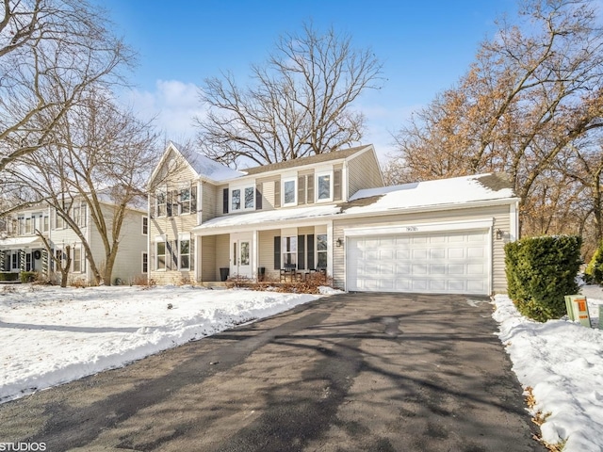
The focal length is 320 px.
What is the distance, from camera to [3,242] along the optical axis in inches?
1007

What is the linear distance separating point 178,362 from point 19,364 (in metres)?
2.14

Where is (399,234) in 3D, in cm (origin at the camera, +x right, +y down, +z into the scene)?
(364, 30, 1183)

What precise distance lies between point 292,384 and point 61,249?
25333mm

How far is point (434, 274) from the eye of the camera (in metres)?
11.1

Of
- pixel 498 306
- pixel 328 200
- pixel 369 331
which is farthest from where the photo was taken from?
pixel 328 200

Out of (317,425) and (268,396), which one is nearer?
(317,425)

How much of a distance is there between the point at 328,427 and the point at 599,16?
76.6 ft

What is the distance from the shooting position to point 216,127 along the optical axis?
28.5 meters

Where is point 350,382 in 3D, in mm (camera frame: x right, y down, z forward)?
(593, 1919, 3916)

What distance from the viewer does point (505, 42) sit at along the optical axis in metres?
19.1

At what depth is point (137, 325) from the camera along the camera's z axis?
22.0ft

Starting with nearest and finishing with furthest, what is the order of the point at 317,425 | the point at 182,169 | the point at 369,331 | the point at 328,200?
the point at 317,425 → the point at 369,331 → the point at 328,200 → the point at 182,169

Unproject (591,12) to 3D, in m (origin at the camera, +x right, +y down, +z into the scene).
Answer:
(14.69, -10.82, 16.23)

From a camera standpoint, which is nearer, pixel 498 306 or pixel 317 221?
pixel 498 306

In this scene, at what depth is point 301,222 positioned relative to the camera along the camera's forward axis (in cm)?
1379

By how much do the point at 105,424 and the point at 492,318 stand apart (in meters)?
7.33

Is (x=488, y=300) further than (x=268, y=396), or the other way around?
(x=488, y=300)

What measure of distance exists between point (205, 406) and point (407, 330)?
4248 mm

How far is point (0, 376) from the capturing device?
4105 millimetres

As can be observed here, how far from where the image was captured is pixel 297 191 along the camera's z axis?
15953mm

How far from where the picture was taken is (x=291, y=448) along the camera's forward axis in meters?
2.63

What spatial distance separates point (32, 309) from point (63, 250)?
1582 centimetres
